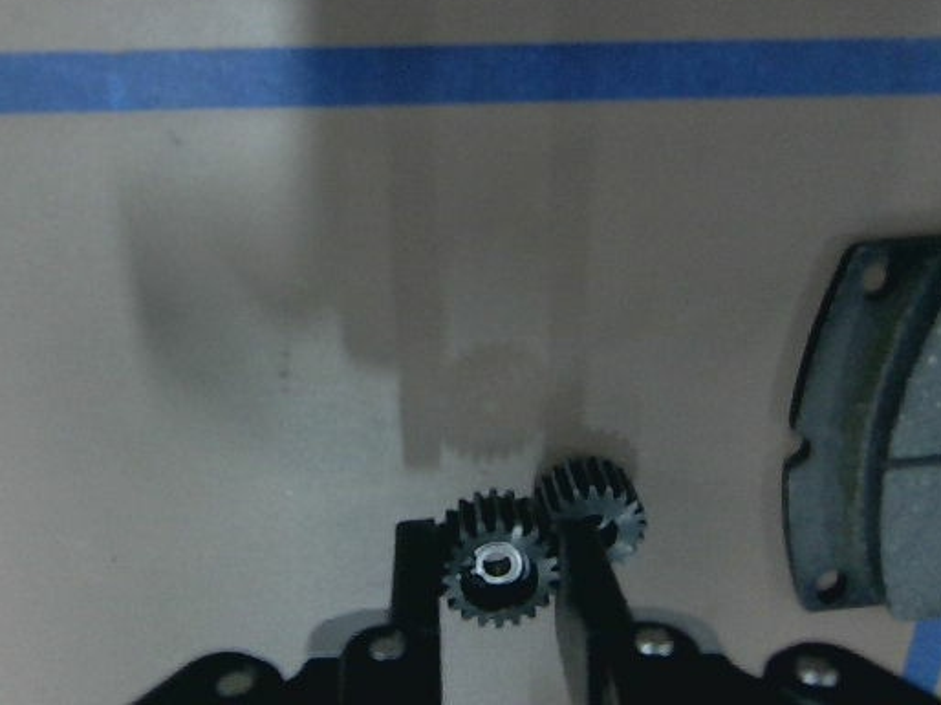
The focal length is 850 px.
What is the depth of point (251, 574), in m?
0.182
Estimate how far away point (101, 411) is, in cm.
16.4
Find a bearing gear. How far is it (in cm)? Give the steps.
Location: (504, 548)
Opposite edges: (445, 558), (555, 558)
Span in pixels = 555 - 445 = 110 px
True span: about 1.9 cm
Distance = focal length * true span / span in pixels = 850 * 1.9 / 110 = 14.7 cm
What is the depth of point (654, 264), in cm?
16.0
